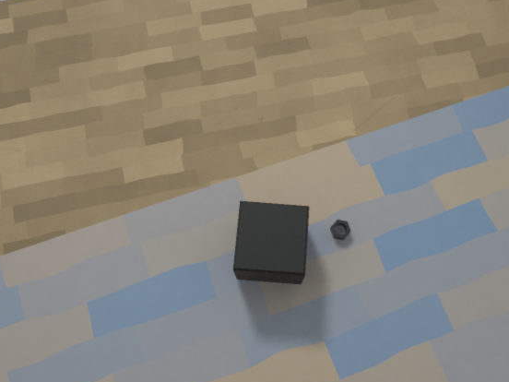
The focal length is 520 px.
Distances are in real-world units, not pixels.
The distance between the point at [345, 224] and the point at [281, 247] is 5 cm.
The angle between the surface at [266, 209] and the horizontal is 0°.
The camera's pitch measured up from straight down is 18°.
